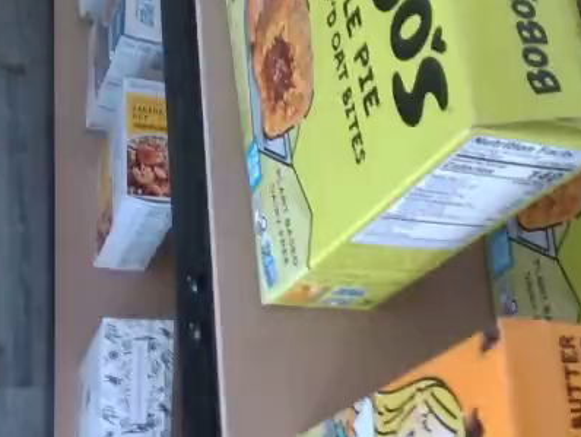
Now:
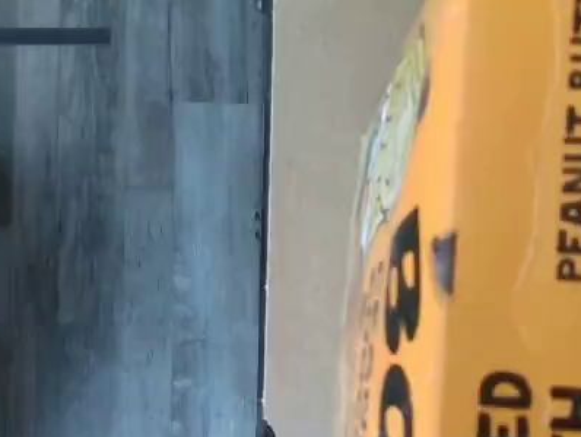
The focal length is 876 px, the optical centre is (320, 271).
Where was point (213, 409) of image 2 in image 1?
out of view
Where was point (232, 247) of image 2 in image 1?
out of view
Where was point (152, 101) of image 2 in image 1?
out of view
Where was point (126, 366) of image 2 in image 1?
out of view
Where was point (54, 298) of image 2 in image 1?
out of view
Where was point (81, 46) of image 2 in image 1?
out of view
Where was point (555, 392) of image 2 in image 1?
out of view
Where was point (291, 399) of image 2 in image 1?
out of view
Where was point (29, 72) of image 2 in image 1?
out of view
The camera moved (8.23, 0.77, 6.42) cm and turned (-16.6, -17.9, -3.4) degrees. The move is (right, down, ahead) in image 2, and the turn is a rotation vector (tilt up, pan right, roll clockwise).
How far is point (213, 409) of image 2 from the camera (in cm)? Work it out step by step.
Match in image 1: out of view, so can't triangulate
Depth ~ 96.4 cm
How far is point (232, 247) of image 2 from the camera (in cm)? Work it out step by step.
Match in image 1: out of view, so can't triangulate
Depth ~ 98.1 cm
